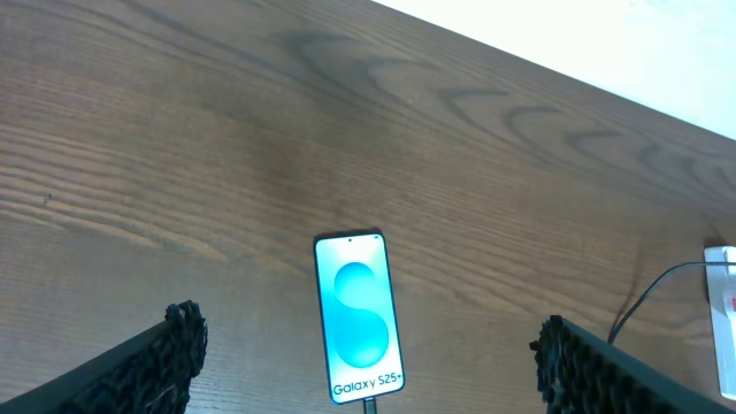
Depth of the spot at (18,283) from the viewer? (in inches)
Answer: 11.9 inches
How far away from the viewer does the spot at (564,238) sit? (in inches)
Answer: 18.8 inches
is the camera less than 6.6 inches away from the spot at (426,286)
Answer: nope
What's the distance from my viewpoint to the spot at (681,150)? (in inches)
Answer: 23.2 inches
